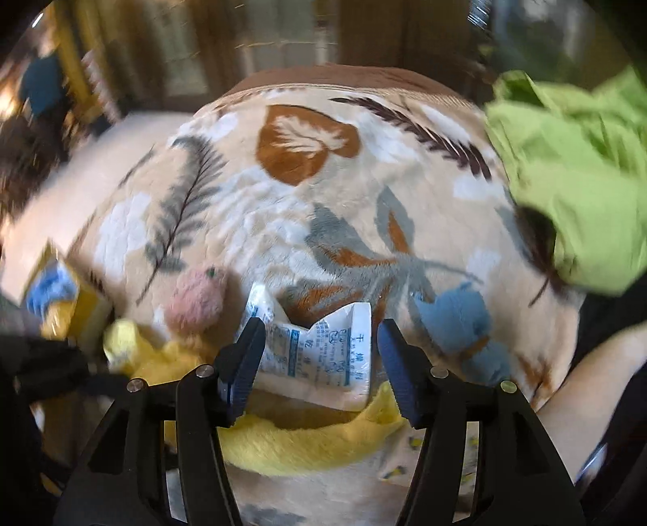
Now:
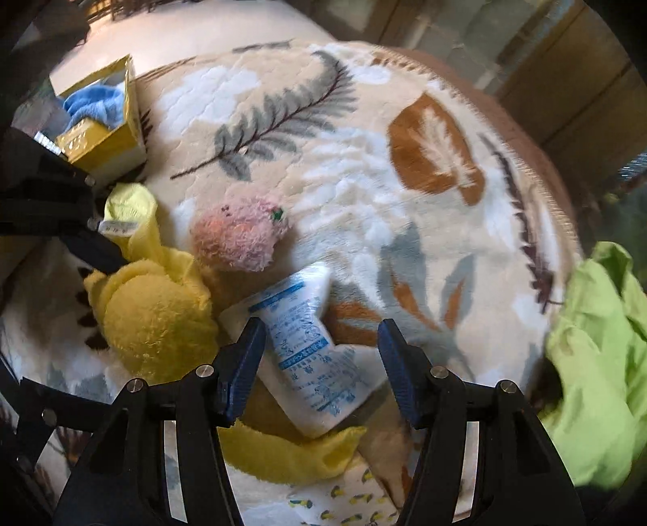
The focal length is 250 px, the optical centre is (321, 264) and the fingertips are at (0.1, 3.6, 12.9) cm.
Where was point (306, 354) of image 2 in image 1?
[294, 351]
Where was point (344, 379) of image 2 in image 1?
[338, 346]
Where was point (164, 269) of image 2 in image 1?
[164, 363]
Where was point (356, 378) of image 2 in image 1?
[346, 339]
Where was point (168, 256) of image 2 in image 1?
[162, 353]
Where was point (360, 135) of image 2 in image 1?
[239, 177]
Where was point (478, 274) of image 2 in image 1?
[402, 197]
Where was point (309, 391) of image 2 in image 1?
[324, 375]
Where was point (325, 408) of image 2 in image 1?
[349, 380]
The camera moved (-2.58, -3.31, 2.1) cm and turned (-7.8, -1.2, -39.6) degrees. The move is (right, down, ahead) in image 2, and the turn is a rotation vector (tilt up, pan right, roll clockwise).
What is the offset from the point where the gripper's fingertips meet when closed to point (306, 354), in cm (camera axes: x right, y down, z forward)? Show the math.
Same point in image 1: (294, 351)
Lens distortion: small
Corrected for the turn = (294, 351) rotated by (7.8, 1.2, 39.6) degrees = (263, 283)
Shift in y = 283 − 354 = -71 px
Pixels from centre = 283 − 264 = 19 px
Depth = (focal length × move down − pixels from centre × move ahead) ÷ shift = (250 × (-3.31) − 19 × 2.1) ÷ (-71) = (-827.5 − 39.9) ÷ (-71) = -867.4 ÷ (-71) = 12.2 cm
Right of the camera ≈ -0.8 cm
Down from the camera ≈ 4.6 cm
From the fingertips = (right, down, depth) − fingertips = (-0.8, 4.6, 12.2) − (0.1, 3.6, 12.9) = (-0.9, 1.0, -0.7) cm
If I closed now, would that point be between the fingertips? yes
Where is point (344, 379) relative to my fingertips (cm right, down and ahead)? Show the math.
Same point in image 1: (338, 346)
Lens distortion: too large to triangulate
Depth ≈ 11.8 cm
Right of the camera ≈ 1.2 cm
Down from the camera ≈ 5.9 cm
From the fingertips = (right, down, depth) − fingertips = (1.2, 5.9, 11.8) − (0.1, 3.6, 12.9) = (1.1, 2.3, -1.1) cm
If I closed now, would that point be between the fingertips? no
